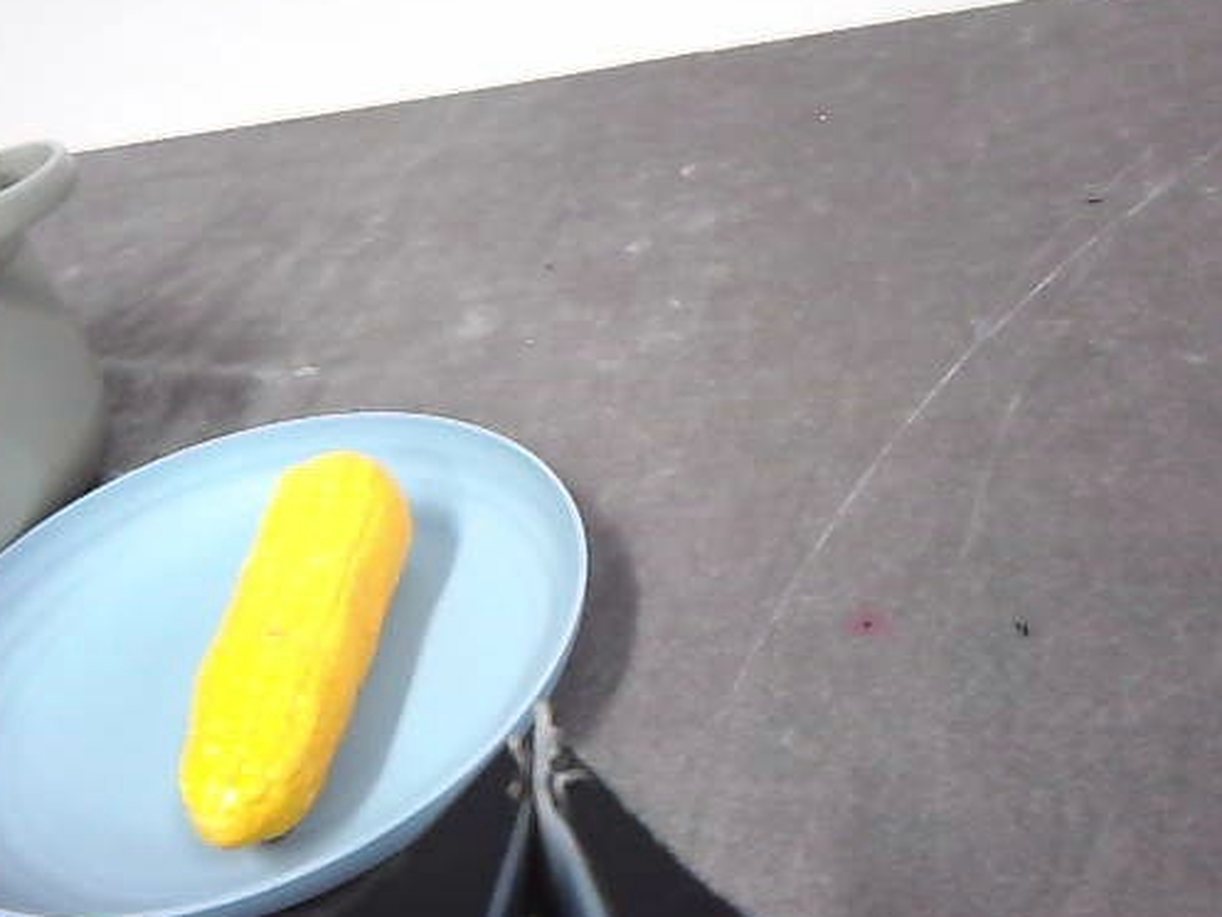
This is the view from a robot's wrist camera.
The real width of the corn is roughly 40 mm.
Judging by eye, the plate is 319 mm from the camera.
